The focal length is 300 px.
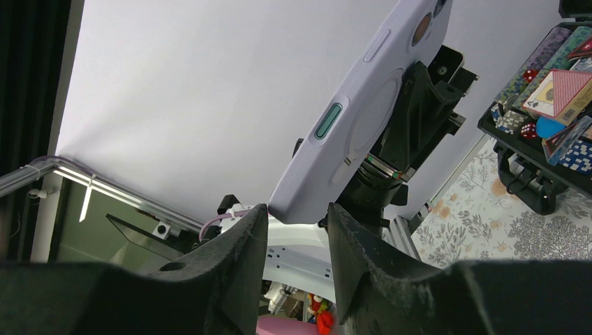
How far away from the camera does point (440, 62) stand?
0.289m

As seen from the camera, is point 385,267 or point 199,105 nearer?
point 385,267

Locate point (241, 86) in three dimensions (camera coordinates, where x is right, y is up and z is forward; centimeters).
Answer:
(-13.8, 20.3, 72.1)

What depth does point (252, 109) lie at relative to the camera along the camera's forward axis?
743 mm

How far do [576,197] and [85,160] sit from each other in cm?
107.1

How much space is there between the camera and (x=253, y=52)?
687 mm

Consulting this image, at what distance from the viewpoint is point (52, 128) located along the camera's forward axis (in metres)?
2.340

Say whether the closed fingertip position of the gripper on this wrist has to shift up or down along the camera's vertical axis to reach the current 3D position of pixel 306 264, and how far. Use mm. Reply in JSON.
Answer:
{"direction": "down", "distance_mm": 143}

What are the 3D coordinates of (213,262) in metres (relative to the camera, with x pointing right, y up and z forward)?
(-0.021, -0.023, 0.076)

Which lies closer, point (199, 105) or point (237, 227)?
point (237, 227)

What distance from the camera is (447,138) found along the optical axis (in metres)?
0.729

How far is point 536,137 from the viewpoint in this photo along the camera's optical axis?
0.459 meters

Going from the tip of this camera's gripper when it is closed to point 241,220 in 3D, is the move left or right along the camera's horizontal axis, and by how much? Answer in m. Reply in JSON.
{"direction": "left", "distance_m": 0.020}

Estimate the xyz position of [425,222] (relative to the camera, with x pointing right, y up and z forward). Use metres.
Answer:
(0.296, -0.120, 0.704)

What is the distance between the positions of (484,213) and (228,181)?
60.6cm

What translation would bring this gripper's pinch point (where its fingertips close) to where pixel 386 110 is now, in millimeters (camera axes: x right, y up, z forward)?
(53, 54, 29)

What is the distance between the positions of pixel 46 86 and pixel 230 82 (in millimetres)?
2249

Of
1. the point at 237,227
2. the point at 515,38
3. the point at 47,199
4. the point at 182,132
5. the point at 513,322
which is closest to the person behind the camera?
the point at 513,322

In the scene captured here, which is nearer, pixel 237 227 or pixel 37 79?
pixel 237 227

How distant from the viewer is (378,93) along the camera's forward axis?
15.3cm

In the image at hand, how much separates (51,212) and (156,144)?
2.727 metres

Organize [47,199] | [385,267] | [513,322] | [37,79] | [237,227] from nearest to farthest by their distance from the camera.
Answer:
[513,322] → [385,267] → [237,227] → [37,79] → [47,199]

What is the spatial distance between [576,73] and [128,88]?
87.0 cm

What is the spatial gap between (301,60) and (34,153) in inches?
103.04

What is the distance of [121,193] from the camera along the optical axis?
0.846 m

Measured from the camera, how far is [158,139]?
796 millimetres

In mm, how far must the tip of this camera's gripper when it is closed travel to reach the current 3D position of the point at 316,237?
246
